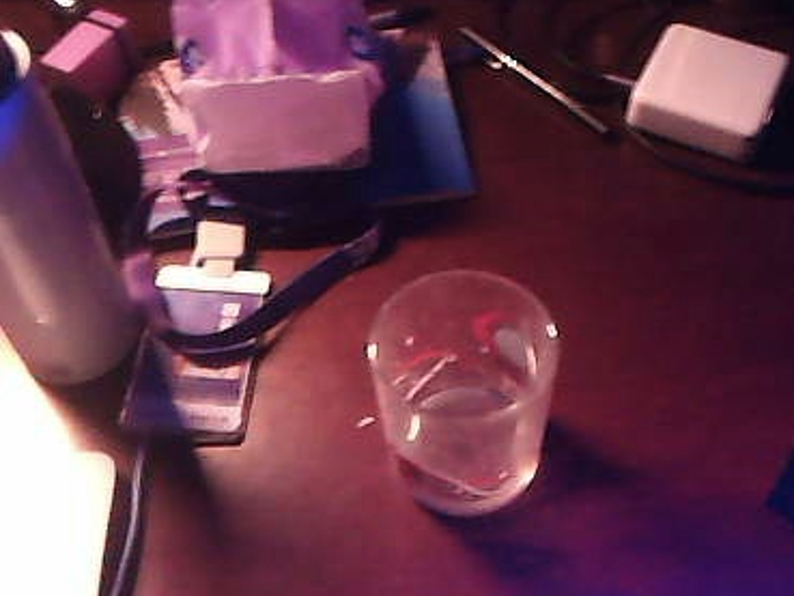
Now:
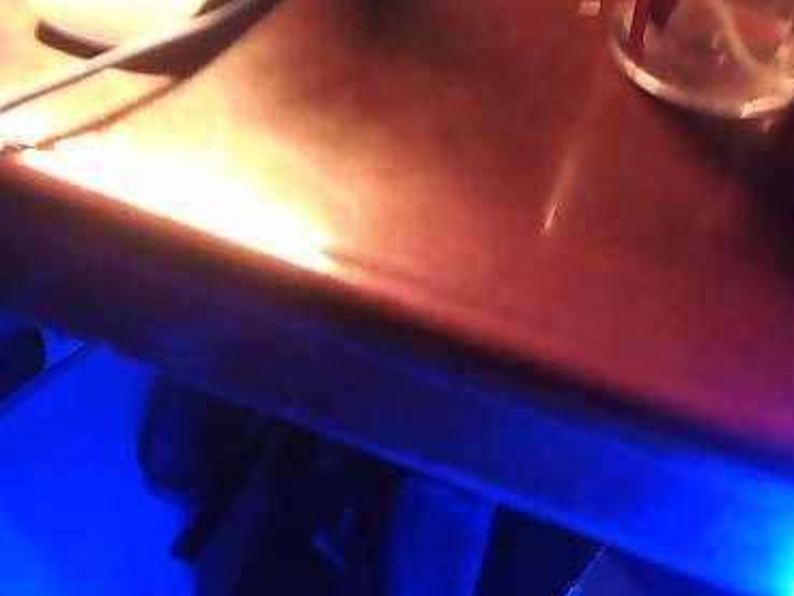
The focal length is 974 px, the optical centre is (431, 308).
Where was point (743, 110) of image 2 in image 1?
[501, 499]
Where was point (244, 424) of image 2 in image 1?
hidden
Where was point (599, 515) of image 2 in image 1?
out of view
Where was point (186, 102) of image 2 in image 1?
out of view
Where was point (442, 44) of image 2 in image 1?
[273, 532]
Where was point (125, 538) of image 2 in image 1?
out of view
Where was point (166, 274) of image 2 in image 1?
out of view
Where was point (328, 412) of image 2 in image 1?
out of view
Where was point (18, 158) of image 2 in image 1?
out of view
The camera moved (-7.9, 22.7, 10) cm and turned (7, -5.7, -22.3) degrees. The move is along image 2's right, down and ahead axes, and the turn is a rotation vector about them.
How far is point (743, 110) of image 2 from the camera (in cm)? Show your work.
In image 1: (501, 499)
Lens distortion: small
Corrected for the turn = (501, 499) rotated by (-7, 5.7, 22.3) degrees = (496, 658)
Parallax in y = 658 - 110 = 548 px
Pixels from centre = 658 - 308 = 350 px
Depth = (focal length × move down - pixels from centre × move ahead) / parallax = (974 × 22.7 - 350 × 10) / 548 = (22109.8 - 3500) / 548 = 18609.8 / 548 = 34.0 cm
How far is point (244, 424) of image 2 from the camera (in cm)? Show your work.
In image 1: hidden, so can't triangulate
Depth ≈ 114.1 cm
